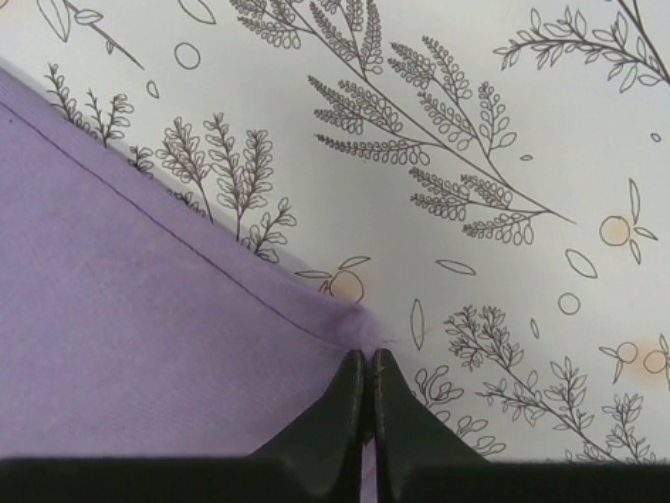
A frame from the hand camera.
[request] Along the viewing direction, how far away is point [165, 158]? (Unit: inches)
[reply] 5.7
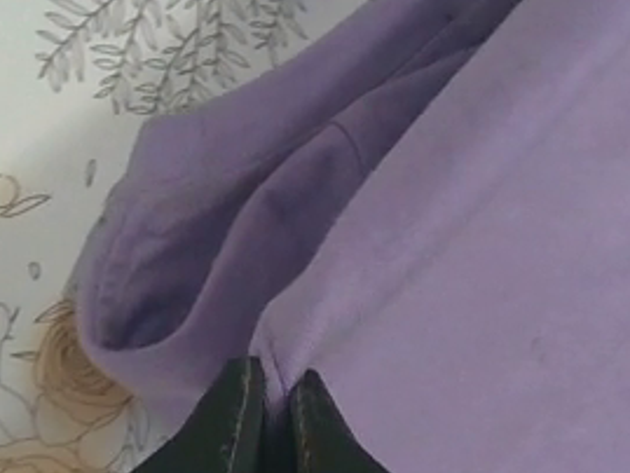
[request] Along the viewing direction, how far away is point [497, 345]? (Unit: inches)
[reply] 8.8
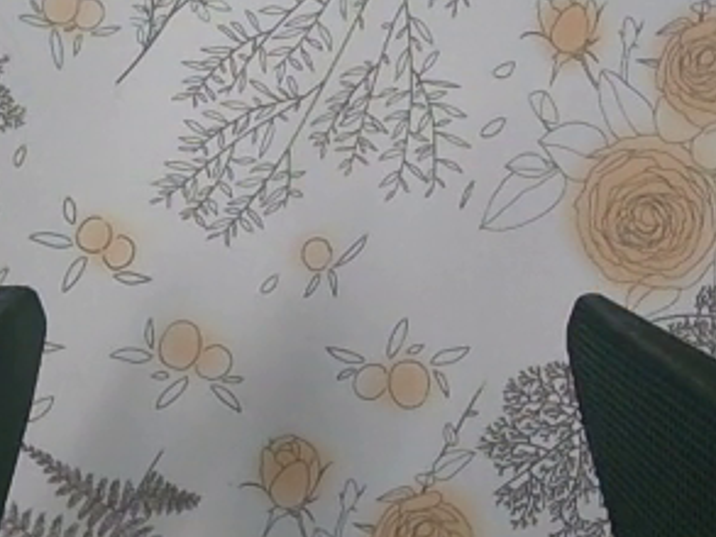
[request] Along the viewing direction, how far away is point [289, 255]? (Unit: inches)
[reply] 9.9
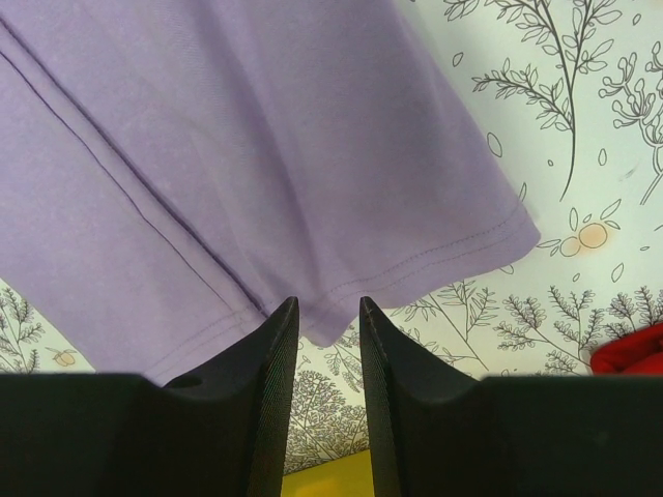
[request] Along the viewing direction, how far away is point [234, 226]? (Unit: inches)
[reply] 7.0
